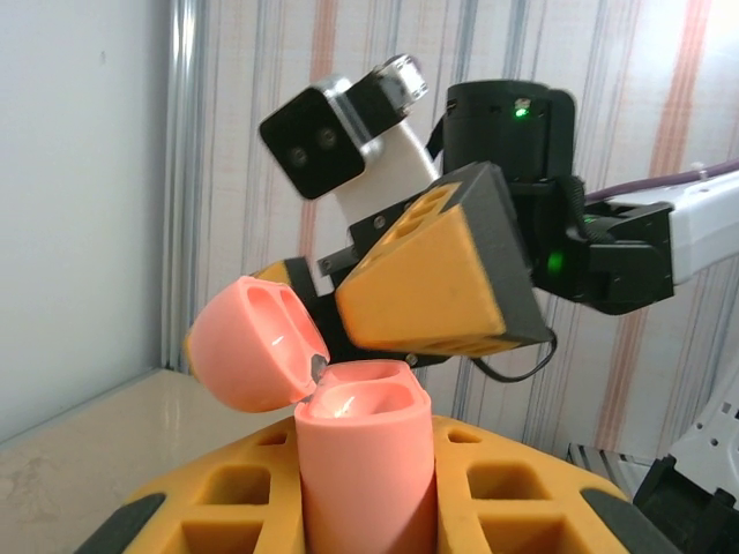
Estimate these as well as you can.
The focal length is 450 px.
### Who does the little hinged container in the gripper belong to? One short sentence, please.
The photo can't tell me who owns it.

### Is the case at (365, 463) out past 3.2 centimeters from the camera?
yes

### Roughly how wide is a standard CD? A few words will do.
About 12 cm across

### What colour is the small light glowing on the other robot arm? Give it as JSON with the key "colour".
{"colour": "green"}

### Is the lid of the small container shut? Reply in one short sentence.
No, the lid is open.

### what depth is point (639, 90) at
62.0 centimeters

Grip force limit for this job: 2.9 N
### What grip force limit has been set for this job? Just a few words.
2.9 N

